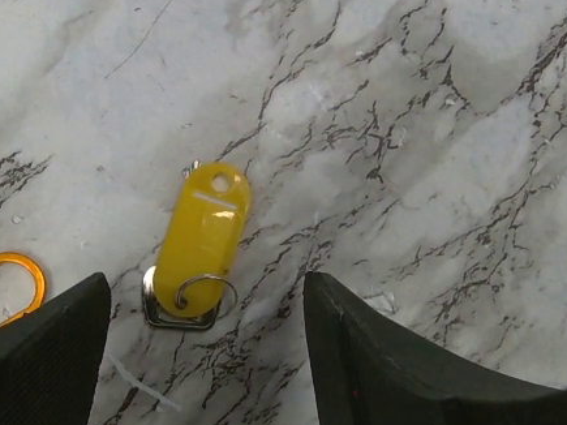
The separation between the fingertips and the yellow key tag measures 0.3 in.
